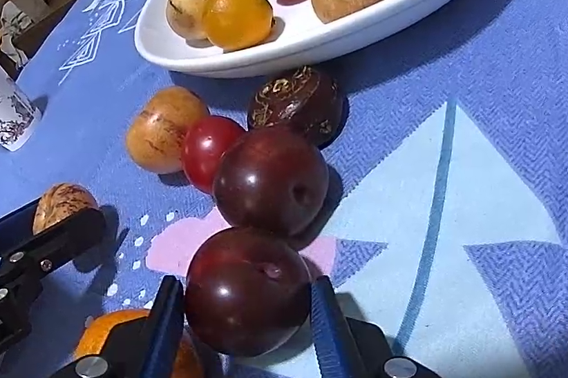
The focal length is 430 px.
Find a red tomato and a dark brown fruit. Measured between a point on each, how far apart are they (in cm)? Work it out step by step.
Red tomato: at (212, 135), depth ~ 17.0 cm
Dark brown fruit: at (305, 101), depth ~ 16.1 cm
Gap in the image plane ~ 3.8 cm
Depth gap = 17.0 - 16.1 = 0.9 cm
Distance = sqrt(gap in the image plane**2 + depth gap**2) = sqrt(3.8**2 + 0.9**2) = 3.9 cm
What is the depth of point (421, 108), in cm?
15.6
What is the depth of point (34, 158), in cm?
34.1
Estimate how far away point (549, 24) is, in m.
0.141
